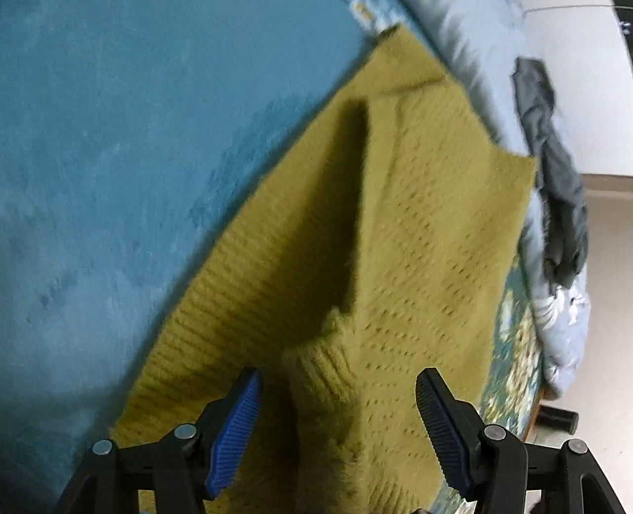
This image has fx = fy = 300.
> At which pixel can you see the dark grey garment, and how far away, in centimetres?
<553, 162>, 36.3 cm
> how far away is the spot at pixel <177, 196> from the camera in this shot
~12.0 cm
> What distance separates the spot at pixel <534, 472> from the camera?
~4.9 cm
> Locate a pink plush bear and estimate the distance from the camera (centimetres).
not in view
